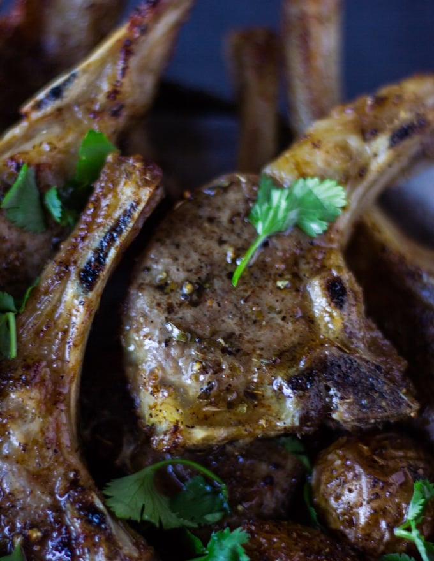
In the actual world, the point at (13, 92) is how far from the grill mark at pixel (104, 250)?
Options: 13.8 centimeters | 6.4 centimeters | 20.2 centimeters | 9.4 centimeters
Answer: 9.4 centimeters
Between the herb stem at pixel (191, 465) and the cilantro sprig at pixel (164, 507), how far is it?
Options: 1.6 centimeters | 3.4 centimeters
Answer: 1.6 centimeters
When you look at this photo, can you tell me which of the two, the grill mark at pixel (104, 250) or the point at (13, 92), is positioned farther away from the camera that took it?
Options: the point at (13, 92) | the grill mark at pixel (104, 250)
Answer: the point at (13, 92)
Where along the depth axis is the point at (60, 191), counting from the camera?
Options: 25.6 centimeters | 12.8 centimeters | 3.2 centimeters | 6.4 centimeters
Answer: 25.6 centimeters
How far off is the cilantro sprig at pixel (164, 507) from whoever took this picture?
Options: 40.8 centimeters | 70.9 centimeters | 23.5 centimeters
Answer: 23.5 centimeters
